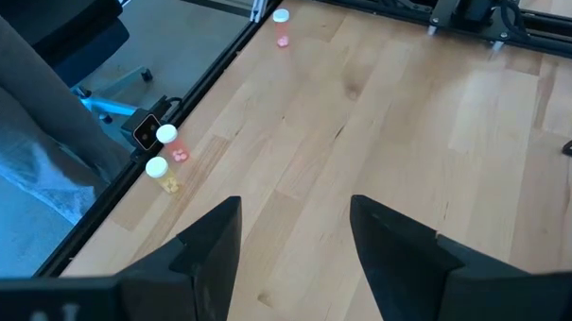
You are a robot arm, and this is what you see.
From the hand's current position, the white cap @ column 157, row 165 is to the left.
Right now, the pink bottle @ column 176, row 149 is 0.373 m from the gripper tips.
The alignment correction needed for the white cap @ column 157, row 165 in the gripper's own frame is 0.157 m to the left and 0.090 m down.
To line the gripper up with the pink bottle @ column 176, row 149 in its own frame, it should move 0.153 m to the left and 0.092 m down.
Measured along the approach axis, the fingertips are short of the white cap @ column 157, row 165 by 0.261 m.
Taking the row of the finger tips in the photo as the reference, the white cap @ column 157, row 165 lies above it.
